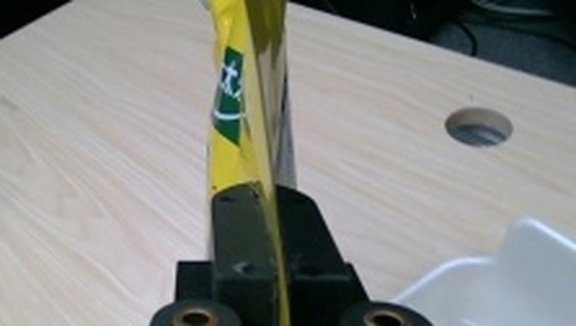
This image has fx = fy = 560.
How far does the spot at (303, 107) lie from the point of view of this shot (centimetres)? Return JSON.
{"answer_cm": 51.5}

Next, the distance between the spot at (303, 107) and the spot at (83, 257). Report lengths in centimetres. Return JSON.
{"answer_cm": 23.3}

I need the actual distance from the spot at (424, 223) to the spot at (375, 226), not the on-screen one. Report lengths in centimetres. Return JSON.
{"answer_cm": 3.3}

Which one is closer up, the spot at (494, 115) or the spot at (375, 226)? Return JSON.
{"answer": "spot at (375, 226)"}

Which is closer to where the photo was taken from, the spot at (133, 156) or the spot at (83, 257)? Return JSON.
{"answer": "spot at (83, 257)"}

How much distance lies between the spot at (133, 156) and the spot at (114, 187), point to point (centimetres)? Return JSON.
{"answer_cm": 3.8}

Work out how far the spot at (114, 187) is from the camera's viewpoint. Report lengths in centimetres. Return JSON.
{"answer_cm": 46.2}

